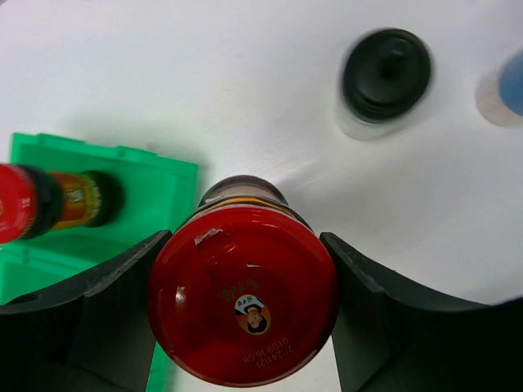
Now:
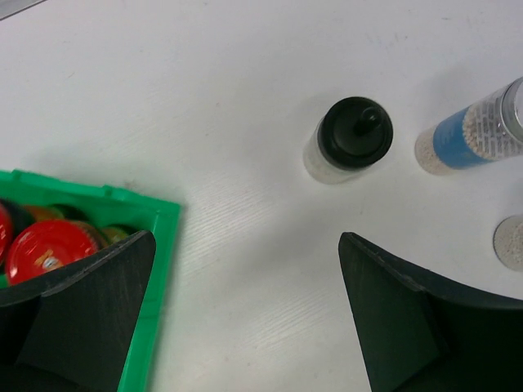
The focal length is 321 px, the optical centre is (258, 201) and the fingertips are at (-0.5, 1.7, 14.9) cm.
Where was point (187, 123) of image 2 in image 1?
[208, 78]
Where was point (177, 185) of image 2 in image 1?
[198, 145]
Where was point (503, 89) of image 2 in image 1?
out of view
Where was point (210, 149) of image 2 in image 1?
[232, 106]
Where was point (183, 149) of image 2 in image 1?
[204, 106]
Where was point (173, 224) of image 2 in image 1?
[191, 185]
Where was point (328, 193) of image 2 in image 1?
[362, 151]
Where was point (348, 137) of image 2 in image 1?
[375, 82]
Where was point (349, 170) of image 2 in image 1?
[378, 123]
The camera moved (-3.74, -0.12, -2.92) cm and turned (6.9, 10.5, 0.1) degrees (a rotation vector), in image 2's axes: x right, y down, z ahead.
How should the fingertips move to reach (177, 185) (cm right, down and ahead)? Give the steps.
In image 1: (198, 145)
Lens distortion: small
With the camera's turn undone = (198, 145) rotated by (-6.9, -10.5, -0.1) degrees = (135, 183)
Shift in x = 135 - 177 = -42 px
Pixels from centre = 135 - 258 = -123 px
Depth = (focal length * move right - pixels from centre * move ahead) / shift = (321 * (-3.74) - (-123) * (-2.92)) / (-42) = (-1200.54 - 359.16) / (-42) = -1559.7 / (-42) = 37.1 cm
Right of the camera = (x - centre x) * depth / focal length = (177 - 258) * 37.1 / 321 = -9.4 cm
Down from the camera = (y - centre y) * depth / focal length = (185 - 201) * 37.1 / 321 = -1.8 cm
From the fingertips = (right, down, depth) - fingertips = (-9.4, -1.8, 37.1) - (-0.5, 1.7, 14.9) = (-8.9, -3.5, 22.2) cm
Between the fingers? no
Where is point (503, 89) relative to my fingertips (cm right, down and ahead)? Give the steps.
In image 1: out of view, so can't triangulate
Depth ~ 25.2 cm
Right of the camera ~ 19.6 cm
Down from the camera ~ -8.9 cm
From the fingertips = (right, down, depth) - fingertips = (19.6, -8.9, 25.2) - (-0.5, 1.7, 14.9) = (20.1, -10.6, 10.3) cm
Between the fingers? no
